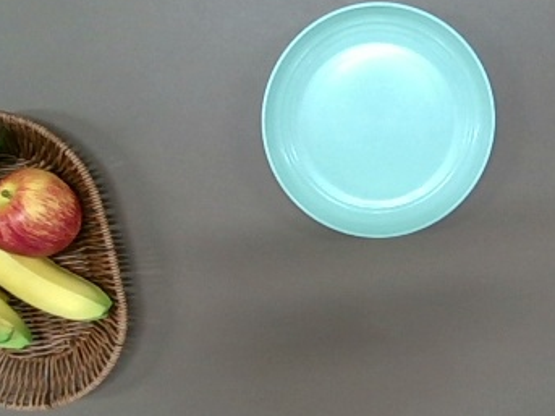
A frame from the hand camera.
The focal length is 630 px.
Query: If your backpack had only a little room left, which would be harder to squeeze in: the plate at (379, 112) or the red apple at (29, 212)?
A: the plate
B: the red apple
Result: A
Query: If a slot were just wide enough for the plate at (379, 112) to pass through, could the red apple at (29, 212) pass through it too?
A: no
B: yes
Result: B
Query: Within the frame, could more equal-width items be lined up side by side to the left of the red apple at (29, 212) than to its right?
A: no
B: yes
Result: A
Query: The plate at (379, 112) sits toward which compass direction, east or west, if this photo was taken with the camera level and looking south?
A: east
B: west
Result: B
